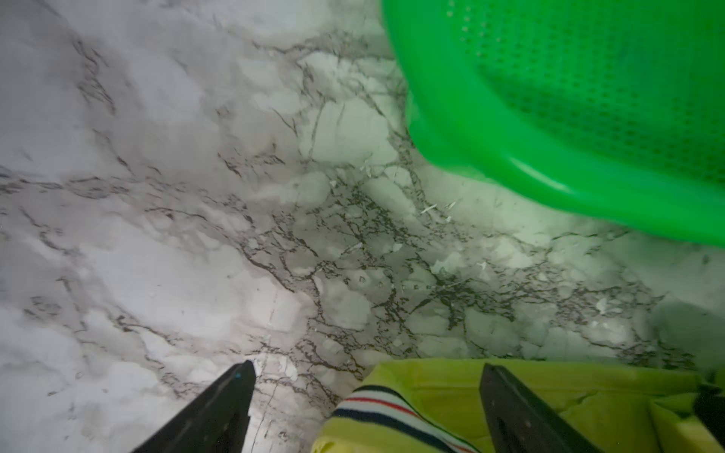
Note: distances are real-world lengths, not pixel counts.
Question: How far from the spot at pixel <298, 422> is the spot at pixel <283, 383>?
Answer: 22 mm

Question: Taking depth into account, what's the distance between the spot at pixel <545, 247> and the spot at pixel <379, 23>?
Answer: 175 mm

Question: What distance is the spot at pixel <434, 285> from the camera at?
Answer: 160 mm

